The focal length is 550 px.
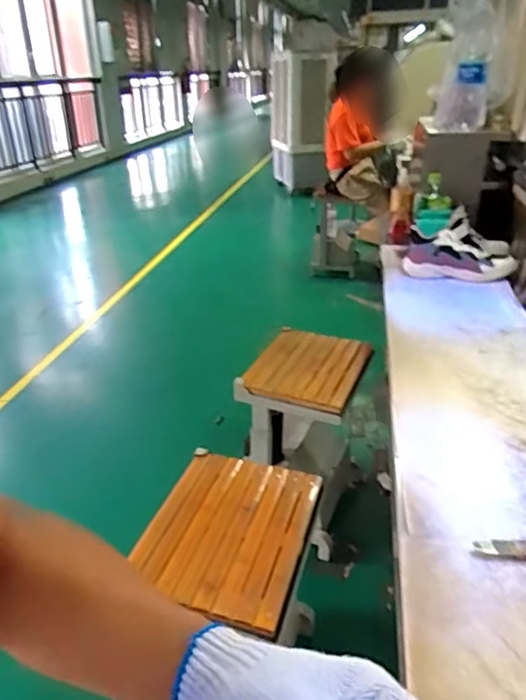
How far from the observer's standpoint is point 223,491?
1118 mm

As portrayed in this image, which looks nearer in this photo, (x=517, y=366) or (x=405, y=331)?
(x=517, y=366)

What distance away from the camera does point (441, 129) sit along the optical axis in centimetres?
160.1

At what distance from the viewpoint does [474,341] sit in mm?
1125

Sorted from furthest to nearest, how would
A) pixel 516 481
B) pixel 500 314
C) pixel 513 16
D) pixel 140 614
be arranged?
pixel 513 16, pixel 500 314, pixel 516 481, pixel 140 614

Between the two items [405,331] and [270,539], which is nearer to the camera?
[270,539]

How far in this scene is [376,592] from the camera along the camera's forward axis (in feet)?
4.666

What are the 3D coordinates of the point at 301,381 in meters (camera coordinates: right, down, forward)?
(0.102, 0.085, 1.485)

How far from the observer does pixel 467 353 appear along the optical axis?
1.074 meters

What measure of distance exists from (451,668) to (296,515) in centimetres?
55.5

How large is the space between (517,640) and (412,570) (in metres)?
0.119

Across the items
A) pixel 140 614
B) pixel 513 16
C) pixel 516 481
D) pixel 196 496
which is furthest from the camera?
pixel 513 16

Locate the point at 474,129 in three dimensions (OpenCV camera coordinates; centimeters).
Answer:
(59.9, -62.6, 157.6)

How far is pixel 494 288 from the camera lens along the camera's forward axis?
4.574 feet

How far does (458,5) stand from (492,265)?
0.737 m

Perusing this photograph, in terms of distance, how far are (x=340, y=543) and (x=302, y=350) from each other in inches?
23.89

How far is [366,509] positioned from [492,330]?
818 millimetres

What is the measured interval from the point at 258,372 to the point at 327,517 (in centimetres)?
48.0

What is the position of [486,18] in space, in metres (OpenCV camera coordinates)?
(0.569, -0.844, 1.410)

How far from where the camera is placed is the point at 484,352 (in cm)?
108.9

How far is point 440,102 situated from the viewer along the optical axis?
1.586m

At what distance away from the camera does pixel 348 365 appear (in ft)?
5.051
